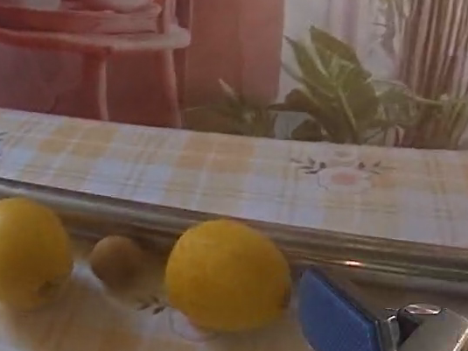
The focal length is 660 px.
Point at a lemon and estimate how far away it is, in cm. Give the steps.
Location: (227, 277)
Endpoints: (227, 220), (227, 331)
Size in pixels = 331 - 220 = 111 px
Physical size ~ 5.5 cm
Depth = focal length * physical size / size in pixels = 660 * 5.5 / 111 = 32.7 cm
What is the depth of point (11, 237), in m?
0.33
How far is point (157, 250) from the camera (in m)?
0.37
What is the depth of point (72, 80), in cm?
86.8
